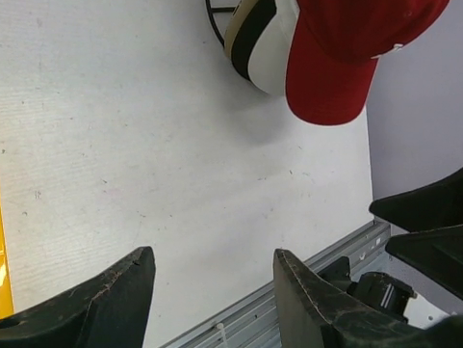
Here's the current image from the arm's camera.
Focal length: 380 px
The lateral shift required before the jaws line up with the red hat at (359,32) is 12.4 centimetres right.
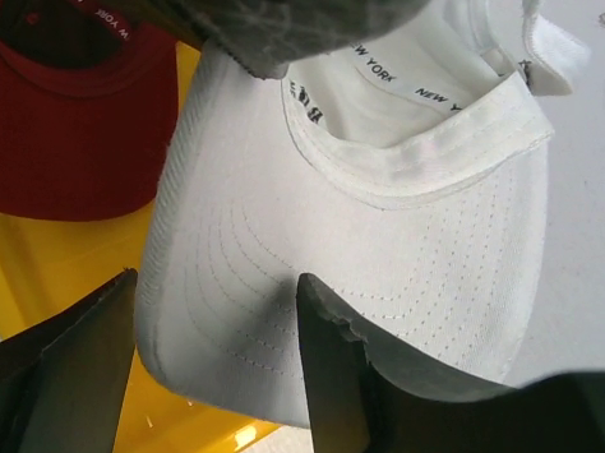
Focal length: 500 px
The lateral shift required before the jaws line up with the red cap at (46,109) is 10.0 centimetres left.
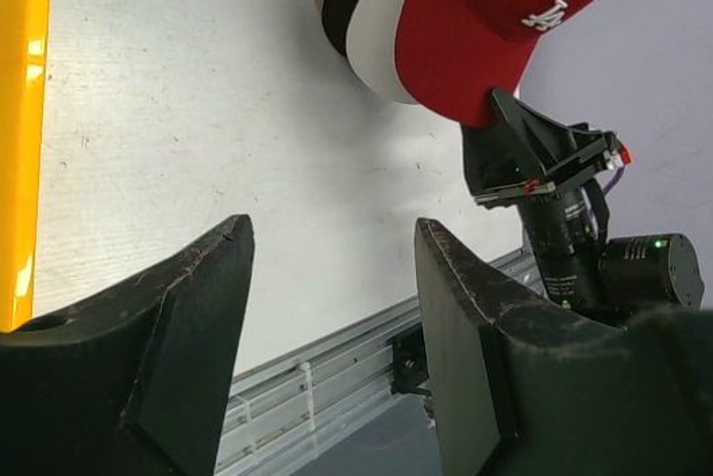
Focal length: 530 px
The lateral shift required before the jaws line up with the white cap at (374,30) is 2.2 centimetres right.
